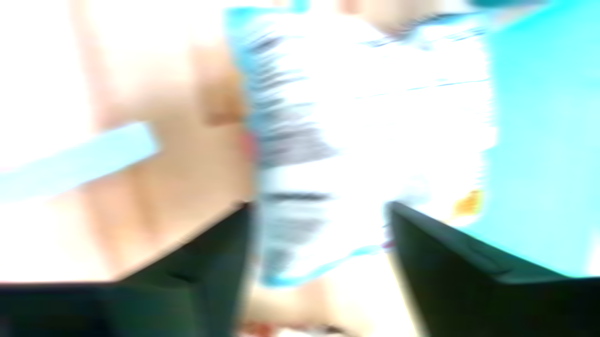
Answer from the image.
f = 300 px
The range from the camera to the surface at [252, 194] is 6 inches.
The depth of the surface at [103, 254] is 5 inches.
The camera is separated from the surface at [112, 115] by 5 inches.
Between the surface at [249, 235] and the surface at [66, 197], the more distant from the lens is the surface at [66, 197].
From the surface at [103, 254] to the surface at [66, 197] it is 1 inch.
